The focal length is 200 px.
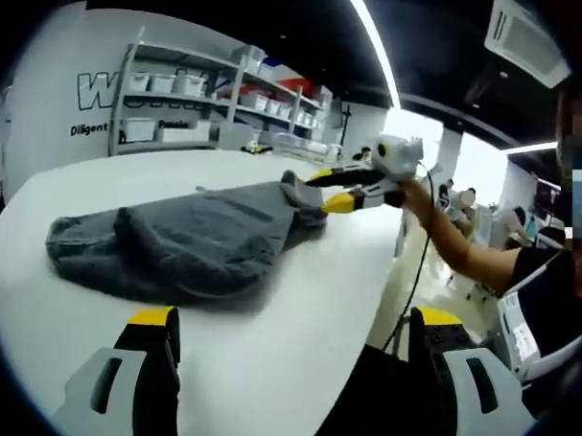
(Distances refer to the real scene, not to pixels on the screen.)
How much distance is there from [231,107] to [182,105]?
2.558 ft

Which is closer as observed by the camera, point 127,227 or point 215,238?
point 127,227

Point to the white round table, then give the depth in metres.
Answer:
(269, 367), 0.122 metres

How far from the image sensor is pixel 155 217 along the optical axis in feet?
0.896

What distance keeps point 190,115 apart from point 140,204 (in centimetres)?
290.4

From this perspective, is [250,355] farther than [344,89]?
No

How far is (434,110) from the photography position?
4043 mm

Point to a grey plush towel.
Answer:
(184, 246)

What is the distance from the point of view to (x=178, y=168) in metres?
0.619

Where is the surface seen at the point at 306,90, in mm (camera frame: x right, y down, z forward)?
(391, -3338, 4567)

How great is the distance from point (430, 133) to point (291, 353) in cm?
628.3

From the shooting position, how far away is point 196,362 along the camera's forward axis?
10.9 cm

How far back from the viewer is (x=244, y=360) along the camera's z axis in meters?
0.123

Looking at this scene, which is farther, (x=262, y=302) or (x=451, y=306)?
(x=451, y=306)

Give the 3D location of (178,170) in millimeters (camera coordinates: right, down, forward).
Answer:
(-372, -160, 590)

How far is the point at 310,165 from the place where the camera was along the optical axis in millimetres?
1270

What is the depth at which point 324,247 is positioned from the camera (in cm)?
31.7

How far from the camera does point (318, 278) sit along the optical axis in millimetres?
242

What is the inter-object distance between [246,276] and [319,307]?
86 millimetres
